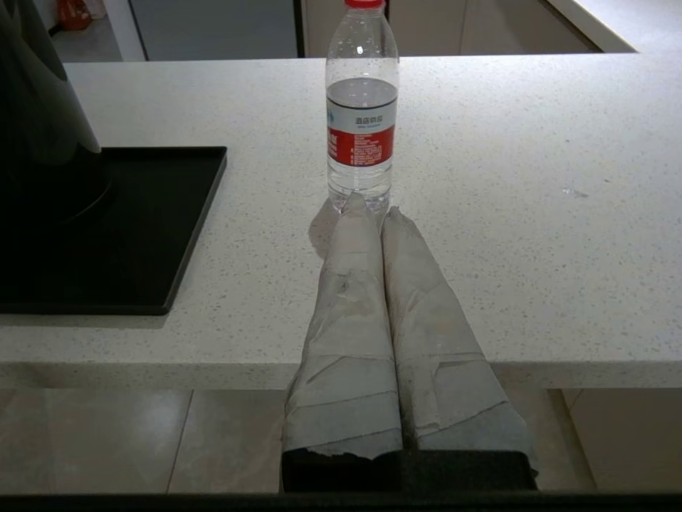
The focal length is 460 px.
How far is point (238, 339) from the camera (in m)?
0.363
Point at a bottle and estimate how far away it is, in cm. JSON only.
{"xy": [361, 65], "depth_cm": 37.0}
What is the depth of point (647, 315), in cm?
37.4
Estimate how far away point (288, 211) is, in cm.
47.6
